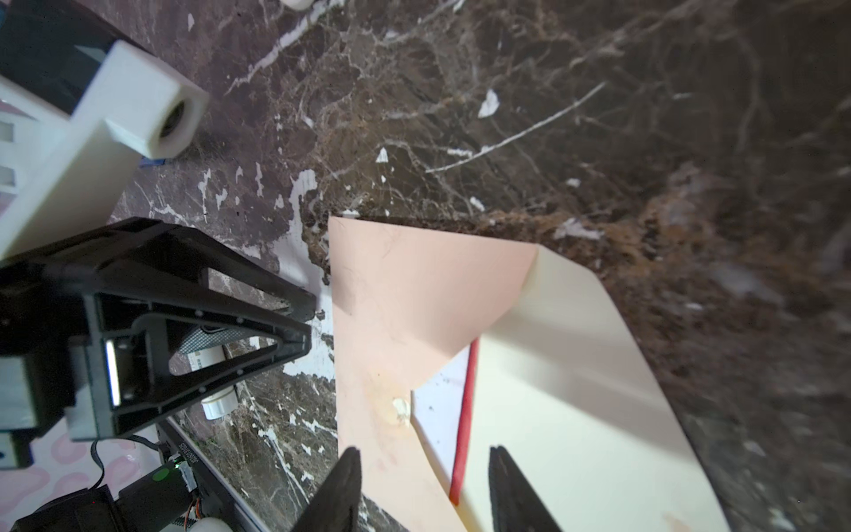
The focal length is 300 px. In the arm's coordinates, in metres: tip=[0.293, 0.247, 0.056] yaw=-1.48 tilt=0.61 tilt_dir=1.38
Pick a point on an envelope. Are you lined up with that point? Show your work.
Envelope: pixel (568, 403)
Going straight down, the gripper lands at: (474, 365)
Offset right in the image ≈ 0.037 m
Offset up in the image ≈ -0.002 m
Image right, in the arm's axes = (cos(yaw), sin(yaw)) = (cos(-1.48), sin(-1.48)) = (0.091, -0.996)
Image up, in the arm's axes = (-sin(yaw), cos(yaw)) = (0.996, 0.091)
Move = offset right * image right + offset up * image up = 0.037 * (0.091, -0.996) + (-0.002) * (0.996, 0.091) = (0.001, -0.037) m
New position = tip + move = (0.293, 0.247) + (0.001, -0.037) = (0.294, 0.210) m
Distance to move = sqrt(0.001^2 + (-0.037)^2) = 0.037 m
Lined up (within 0.02 m)? 0.037 >= 0.02, so no
